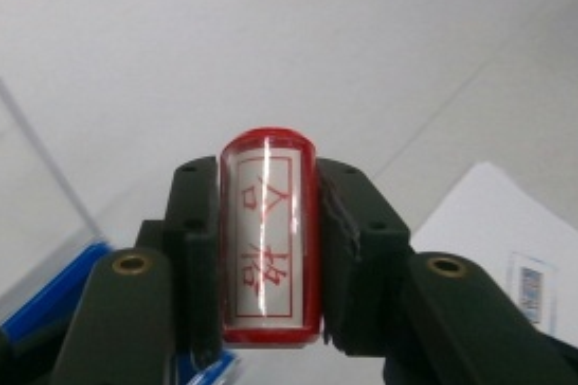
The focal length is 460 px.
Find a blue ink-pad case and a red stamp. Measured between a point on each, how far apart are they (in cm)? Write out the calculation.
Blue ink-pad case: at (62, 295), depth ~ 20.0 cm
Red stamp: at (267, 244), depth ~ 9.8 cm
Difference across the image ~ 8.5 cm
Depth difference = 20.0 - 9.8 = 10.2 cm
Distance = sqrt(difference across the image**2 + depth difference**2) = sqrt(8.5**2 + 10.2**2) = 13.3 cm
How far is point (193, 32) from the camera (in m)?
0.298
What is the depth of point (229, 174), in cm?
10.4
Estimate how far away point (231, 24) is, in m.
0.304
